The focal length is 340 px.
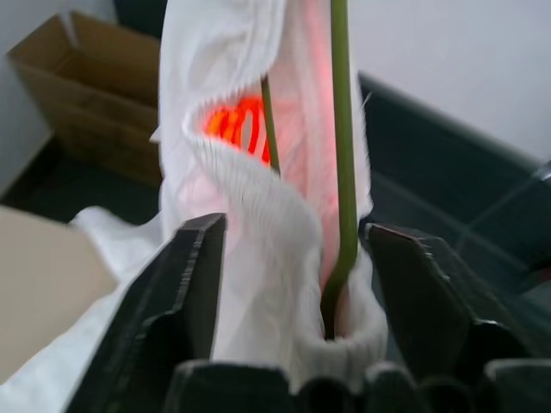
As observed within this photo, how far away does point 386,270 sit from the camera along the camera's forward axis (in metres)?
0.083

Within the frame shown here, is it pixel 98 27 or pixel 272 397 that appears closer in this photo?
pixel 272 397

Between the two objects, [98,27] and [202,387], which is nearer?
[202,387]

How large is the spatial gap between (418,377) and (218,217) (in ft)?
0.186

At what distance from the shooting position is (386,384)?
5.4 cm

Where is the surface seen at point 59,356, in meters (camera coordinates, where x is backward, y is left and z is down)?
(-0.251, 0.158, 0.113)

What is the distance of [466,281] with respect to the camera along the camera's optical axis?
0.065 metres

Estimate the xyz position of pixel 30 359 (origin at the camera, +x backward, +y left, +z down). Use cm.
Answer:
(-25.0, 17.9, 11.4)

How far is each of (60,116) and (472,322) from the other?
44.95 inches

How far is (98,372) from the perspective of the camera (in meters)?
0.057

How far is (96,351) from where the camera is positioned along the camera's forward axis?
0.200ft

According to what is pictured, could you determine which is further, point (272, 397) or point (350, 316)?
point (350, 316)

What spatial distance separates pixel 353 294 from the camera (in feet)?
0.258

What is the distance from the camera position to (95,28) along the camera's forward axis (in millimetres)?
938

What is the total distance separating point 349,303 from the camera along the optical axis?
78 millimetres

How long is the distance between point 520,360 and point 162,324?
6.5 cm
